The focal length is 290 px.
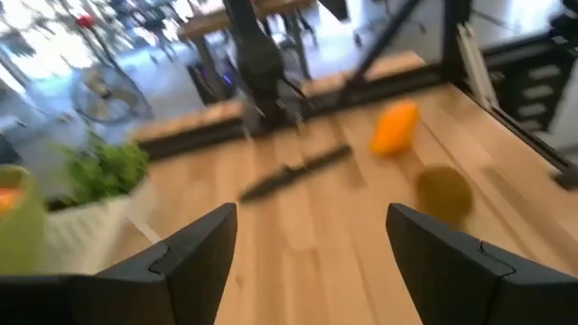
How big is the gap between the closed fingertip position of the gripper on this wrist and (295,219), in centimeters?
31.0

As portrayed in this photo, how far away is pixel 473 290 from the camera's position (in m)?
0.065

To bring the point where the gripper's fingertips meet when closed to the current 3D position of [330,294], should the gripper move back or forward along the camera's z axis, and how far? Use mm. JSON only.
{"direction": "forward", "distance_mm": 211}

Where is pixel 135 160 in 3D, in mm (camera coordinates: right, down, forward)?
(-233, -8, 435)

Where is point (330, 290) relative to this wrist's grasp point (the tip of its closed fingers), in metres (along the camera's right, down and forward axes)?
(0.035, 0.120, 0.214)

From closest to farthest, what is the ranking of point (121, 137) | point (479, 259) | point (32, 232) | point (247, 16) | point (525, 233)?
1. point (479, 259)
2. point (32, 232)
3. point (525, 233)
4. point (247, 16)
5. point (121, 137)

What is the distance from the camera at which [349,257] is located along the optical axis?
34.8 centimetres

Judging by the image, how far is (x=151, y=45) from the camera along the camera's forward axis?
13.763ft

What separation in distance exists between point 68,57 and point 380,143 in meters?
5.209

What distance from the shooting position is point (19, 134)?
3485 millimetres

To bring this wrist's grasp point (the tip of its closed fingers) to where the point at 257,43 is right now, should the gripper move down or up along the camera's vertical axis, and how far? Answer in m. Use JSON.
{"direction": "up", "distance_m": 0.228}

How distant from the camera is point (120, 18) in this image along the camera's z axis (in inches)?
153.51

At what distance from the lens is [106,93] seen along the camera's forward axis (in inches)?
113.48

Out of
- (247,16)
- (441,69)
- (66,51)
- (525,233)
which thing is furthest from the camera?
(66,51)

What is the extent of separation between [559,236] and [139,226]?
0.455 metres

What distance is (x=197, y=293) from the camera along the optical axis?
2.75 inches

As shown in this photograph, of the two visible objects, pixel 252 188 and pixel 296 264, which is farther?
pixel 252 188

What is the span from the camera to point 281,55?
527 mm

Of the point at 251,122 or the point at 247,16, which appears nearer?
the point at 247,16

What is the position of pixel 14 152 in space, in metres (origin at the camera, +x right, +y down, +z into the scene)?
(-2.890, -0.138, 3.030)

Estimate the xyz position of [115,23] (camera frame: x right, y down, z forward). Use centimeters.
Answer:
(-237.9, -192.8, 391.7)

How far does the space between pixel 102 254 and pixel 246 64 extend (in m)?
0.361

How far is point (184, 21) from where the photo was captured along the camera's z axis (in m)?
1.846

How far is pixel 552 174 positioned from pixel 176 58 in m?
4.717

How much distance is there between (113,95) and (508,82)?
3.258m

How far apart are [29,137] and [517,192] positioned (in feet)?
14.695

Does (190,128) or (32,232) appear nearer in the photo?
(32,232)
